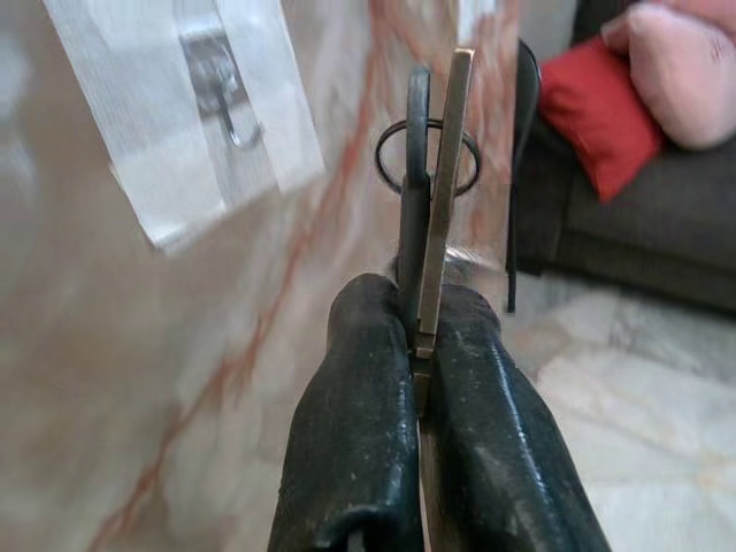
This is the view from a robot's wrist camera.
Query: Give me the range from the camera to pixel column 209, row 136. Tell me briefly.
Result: Relative to the camera, pixel column 209, row 136 sits at a depth of 162 millimeters.
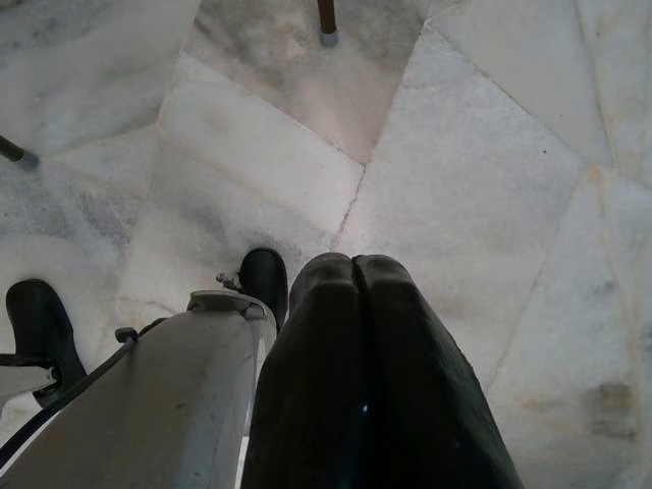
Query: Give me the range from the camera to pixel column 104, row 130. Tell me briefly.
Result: Relative to the camera, pixel column 104, row 130 sits at a depth of 600 millimeters.
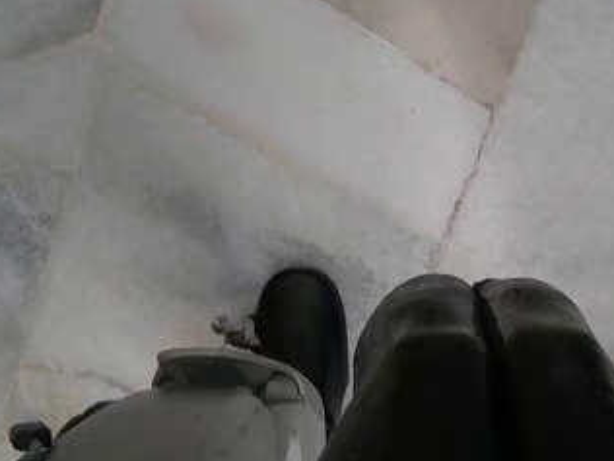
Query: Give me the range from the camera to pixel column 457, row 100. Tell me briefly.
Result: Relative to the camera, pixel column 457, row 100 sits at a depth of 618 millimeters.
